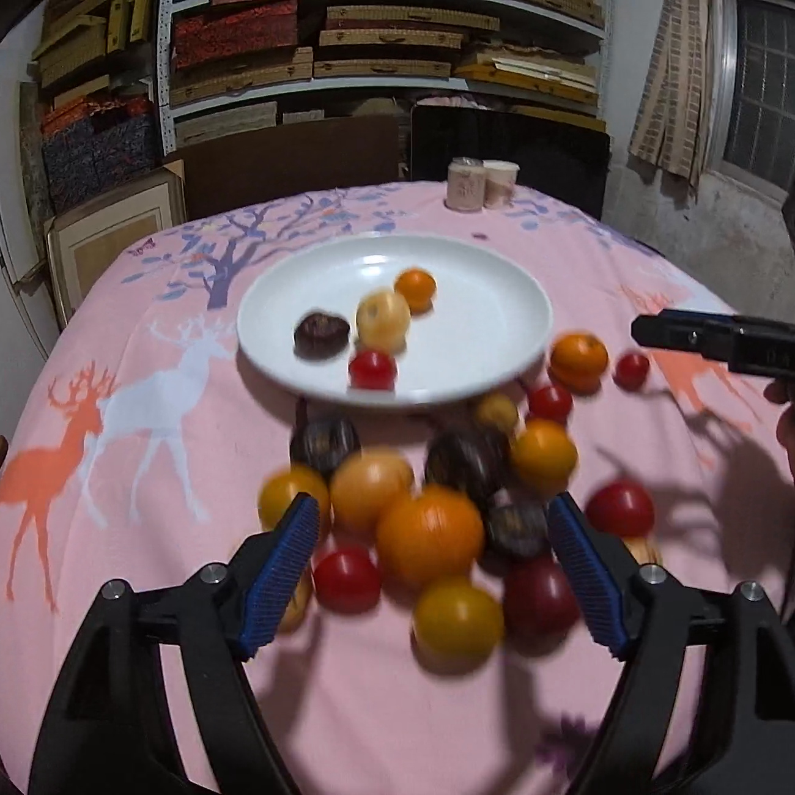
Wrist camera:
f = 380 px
> Jaw opening for the large orange (m)?
roughly 0.047m
> Which is closest to the camera between the white plate and the large orange?
the large orange
> If I drew a straight line from the white plate at (499,318) to the large orange at (430,534), how long would it be (m)?
roughly 0.227m
